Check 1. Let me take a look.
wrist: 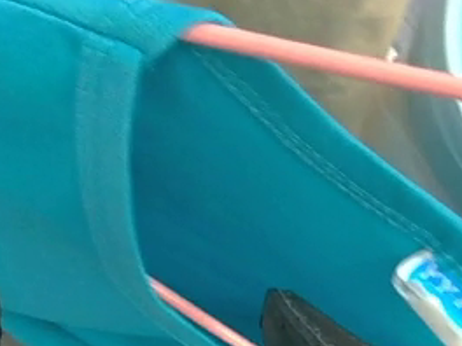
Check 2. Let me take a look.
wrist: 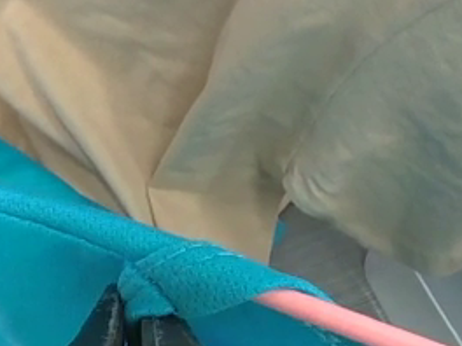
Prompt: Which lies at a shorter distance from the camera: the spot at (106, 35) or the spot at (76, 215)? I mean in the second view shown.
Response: the spot at (76, 215)

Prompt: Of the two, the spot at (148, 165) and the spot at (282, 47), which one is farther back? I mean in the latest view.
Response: the spot at (148, 165)

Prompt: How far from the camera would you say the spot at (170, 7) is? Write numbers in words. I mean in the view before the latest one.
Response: thirteen centimetres

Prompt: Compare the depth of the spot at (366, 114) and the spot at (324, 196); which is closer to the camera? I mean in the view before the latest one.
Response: the spot at (324, 196)

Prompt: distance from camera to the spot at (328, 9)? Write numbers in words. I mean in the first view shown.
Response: twenty-nine centimetres

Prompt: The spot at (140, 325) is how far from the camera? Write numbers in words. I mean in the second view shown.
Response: thirteen centimetres

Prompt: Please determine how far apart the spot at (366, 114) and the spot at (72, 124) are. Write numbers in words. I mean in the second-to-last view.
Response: twenty-two centimetres

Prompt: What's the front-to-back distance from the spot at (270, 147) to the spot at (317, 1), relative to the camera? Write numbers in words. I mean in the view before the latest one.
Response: fourteen centimetres

